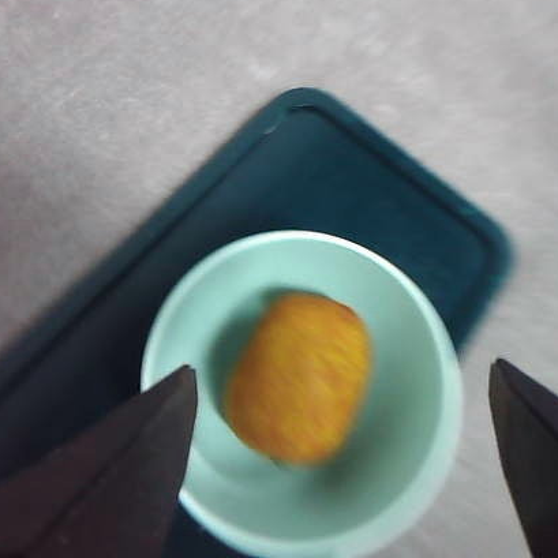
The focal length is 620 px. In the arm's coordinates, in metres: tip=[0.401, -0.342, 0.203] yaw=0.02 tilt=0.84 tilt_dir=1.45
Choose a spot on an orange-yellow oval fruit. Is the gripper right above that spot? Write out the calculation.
Orange-yellow oval fruit: pixel (298, 381)
Where the gripper would land: (294, 468)
Offset right in the image: about -0.001 m
Offset up in the image: about 0.032 m
Image right, in the arm's axes = (cos(yaw), sin(yaw)) = (cos(0.02), sin(0.02)) = (1.000, 0.020)
Image up, in the arm's axes = (-sin(yaw), cos(yaw)) = (-0.020, 1.000)
Move = offset right * image right + offset up * image up = -0.001 * (1.000, 0.020) + 0.032 * (-0.020, 1.000) = (-0.002, 0.032) m
Target = tip + move = (0.401, -0.342) + (-0.002, 0.032) = (0.399, -0.310) m
Length of the move = sqrt((-0.002)^2 + 0.032^2) = 0.032 m
Lined up (within 0.02 m)? 0.032 >= 0.02, so no
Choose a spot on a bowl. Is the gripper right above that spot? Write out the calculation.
Bowl: pixel (409, 427)
Where the gripper would land: (294, 468)
Offset right in the image: about 0.048 m
Offset up in the image: about 0.016 m
Image right, in the arm's axes = (cos(yaw), sin(yaw)) = (cos(0.02), sin(0.02)) = (1.000, 0.020)
Image up, in the arm's axes = (-sin(yaw), cos(yaw)) = (-0.020, 1.000)
Move = offset right * image right + offset up * image up = 0.048 * (1.000, 0.020) + 0.016 * (-0.020, 1.000) = (0.048, 0.017) m
Target = tip + move = (0.401, -0.342) + (0.048, 0.017) = (0.449, -0.325) m
Length of the move = sqrt(0.048^2 + 0.017^2) = 0.051 m
Lined up (within 0.02 m)? 0.051 >= 0.02, so no
